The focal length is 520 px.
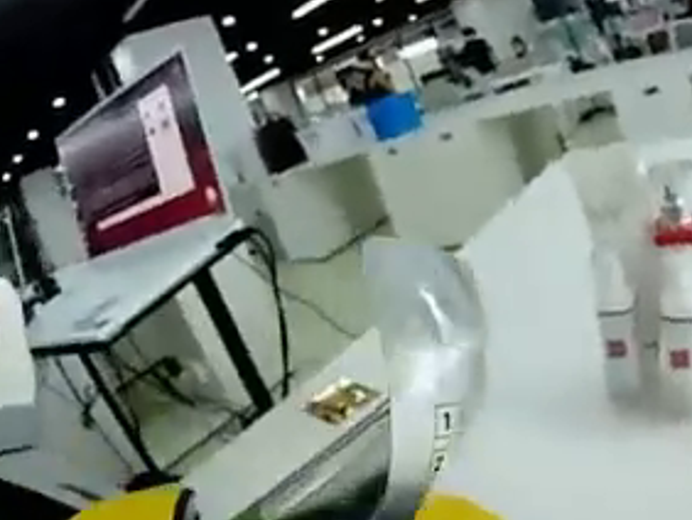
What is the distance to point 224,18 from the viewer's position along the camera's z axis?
4726 millimetres

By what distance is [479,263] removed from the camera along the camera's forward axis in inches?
28.71

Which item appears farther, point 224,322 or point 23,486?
point 224,322

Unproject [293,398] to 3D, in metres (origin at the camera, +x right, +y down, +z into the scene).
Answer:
(-0.056, 0.153, 0.556)

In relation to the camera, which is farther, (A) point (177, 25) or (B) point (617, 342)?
(A) point (177, 25)

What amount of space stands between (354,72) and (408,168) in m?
2.294

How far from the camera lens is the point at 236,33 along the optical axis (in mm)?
4784

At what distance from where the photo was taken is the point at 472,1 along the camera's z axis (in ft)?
15.985

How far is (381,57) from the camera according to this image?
193.57 inches

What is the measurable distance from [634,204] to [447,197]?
2694 mm

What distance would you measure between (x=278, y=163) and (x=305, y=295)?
108.1cm

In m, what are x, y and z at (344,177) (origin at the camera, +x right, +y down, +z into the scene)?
(-0.004, -0.630, 3.961)

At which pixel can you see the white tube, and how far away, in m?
(614, 290), 0.326 m

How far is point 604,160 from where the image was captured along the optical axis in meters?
0.325

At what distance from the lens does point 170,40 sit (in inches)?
172.48

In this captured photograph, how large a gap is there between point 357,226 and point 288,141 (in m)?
0.860

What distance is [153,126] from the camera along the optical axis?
2.109 feet
